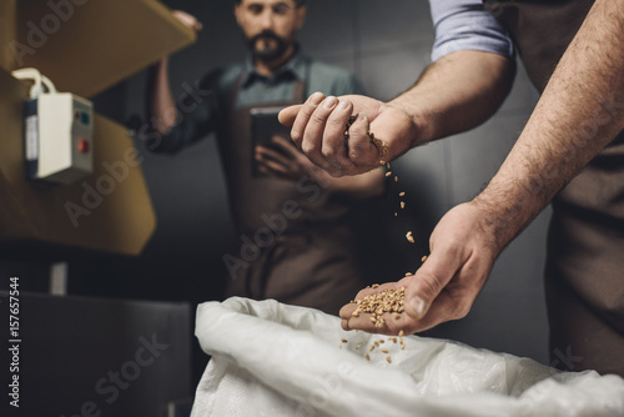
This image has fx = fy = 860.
How much distance separates the camera from the dark green shirt? Reply in plain English.
Answer: Around 7.7ft.
